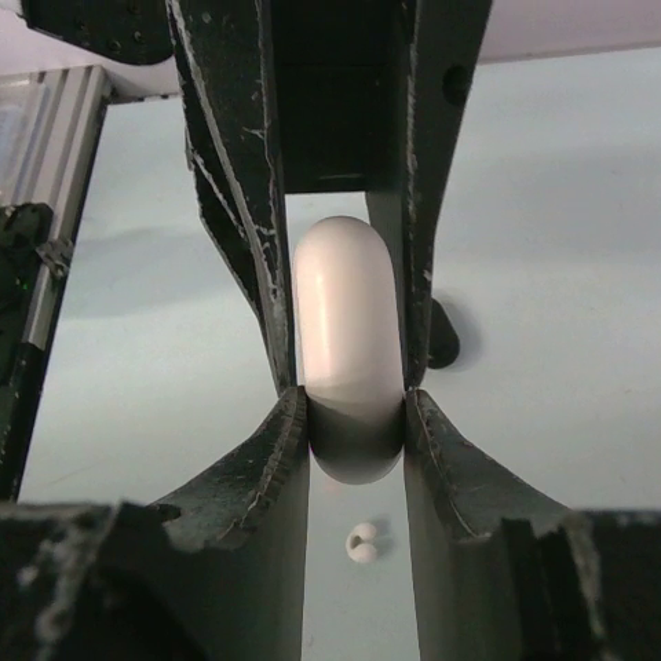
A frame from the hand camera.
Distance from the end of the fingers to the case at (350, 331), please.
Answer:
23 millimetres
